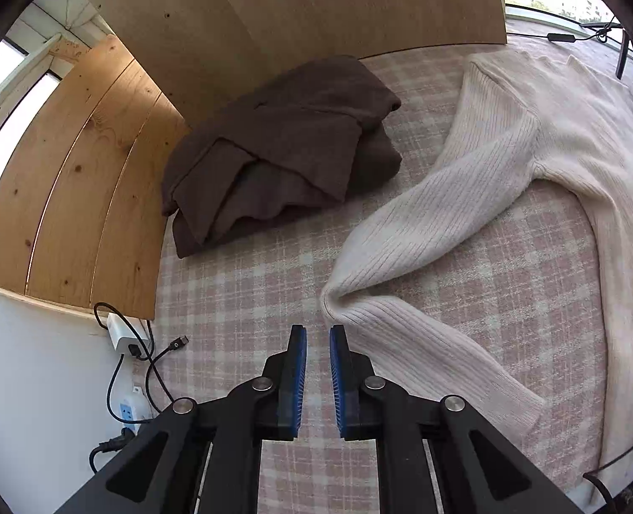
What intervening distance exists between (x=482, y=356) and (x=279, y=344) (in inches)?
6.71

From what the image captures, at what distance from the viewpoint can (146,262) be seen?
28.3cm

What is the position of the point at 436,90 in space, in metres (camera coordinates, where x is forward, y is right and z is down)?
(0.241, 0.145, -0.203)

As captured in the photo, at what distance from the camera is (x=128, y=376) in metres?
0.282

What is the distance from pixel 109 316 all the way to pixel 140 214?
147 millimetres

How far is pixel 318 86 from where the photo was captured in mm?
237

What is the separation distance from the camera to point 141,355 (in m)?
0.281

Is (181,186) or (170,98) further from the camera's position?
(170,98)

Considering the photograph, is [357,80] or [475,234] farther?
[357,80]

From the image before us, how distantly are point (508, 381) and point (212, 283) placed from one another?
299 millimetres

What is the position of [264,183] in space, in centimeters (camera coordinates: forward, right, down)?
(22.8, -4.8, -6.8)

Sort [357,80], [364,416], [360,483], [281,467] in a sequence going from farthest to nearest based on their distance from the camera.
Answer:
[357,80] → [281,467] → [360,483] → [364,416]

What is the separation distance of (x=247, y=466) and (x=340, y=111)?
0.253 meters

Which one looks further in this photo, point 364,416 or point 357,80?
point 357,80

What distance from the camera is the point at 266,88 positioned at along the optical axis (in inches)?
10.87

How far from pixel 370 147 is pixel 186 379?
1.012ft

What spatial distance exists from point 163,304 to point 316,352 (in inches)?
8.79

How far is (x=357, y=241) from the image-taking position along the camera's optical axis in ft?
0.611

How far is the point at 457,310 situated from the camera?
17.4 cm

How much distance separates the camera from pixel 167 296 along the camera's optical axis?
0.296 metres

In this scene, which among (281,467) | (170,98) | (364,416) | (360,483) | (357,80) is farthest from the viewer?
(170,98)

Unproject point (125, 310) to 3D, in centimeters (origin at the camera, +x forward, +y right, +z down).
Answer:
(24.2, -22.9, 6.2)

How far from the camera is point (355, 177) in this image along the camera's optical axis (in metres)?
0.206
